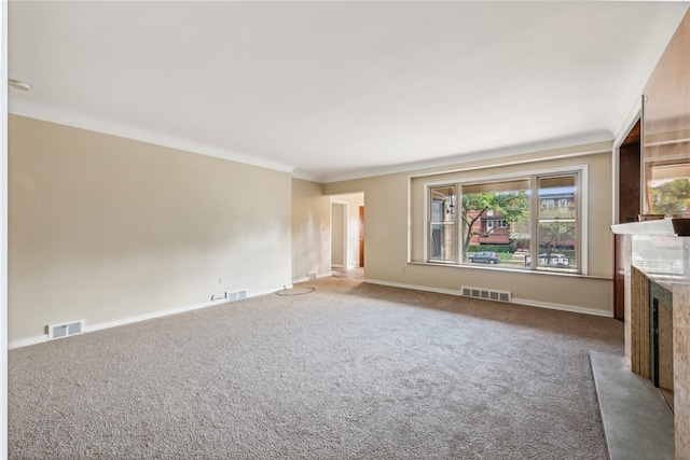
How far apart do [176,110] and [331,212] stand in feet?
17.0

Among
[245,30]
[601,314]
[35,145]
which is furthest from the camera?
[601,314]

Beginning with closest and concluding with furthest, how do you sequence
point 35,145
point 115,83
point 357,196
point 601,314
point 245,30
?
point 245,30 → point 115,83 → point 35,145 → point 601,314 → point 357,196

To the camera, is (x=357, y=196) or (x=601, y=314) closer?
(x=601, y=314)

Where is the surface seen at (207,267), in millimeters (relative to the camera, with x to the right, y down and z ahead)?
(-2133, 586, 4574)

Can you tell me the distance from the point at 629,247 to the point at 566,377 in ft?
4.09

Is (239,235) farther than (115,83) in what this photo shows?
Yes

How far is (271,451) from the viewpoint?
1.59 meters

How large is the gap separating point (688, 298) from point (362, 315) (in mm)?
3204

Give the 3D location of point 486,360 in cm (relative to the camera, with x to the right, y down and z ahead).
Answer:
(130, 119, 270)

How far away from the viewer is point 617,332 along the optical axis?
132 inches

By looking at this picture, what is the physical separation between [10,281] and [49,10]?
9.04 feet

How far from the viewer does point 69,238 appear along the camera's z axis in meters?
3.31

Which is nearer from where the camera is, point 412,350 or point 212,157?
point 412,350

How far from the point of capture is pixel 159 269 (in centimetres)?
404

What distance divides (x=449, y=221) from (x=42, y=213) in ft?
19.0

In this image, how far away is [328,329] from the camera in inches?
139

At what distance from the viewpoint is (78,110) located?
3.19 m

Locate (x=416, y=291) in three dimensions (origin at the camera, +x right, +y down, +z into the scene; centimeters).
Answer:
(136, 117, 561)

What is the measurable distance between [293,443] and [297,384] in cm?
64

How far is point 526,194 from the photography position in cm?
481

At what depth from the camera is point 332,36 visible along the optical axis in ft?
6.41

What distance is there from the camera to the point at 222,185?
4785mm
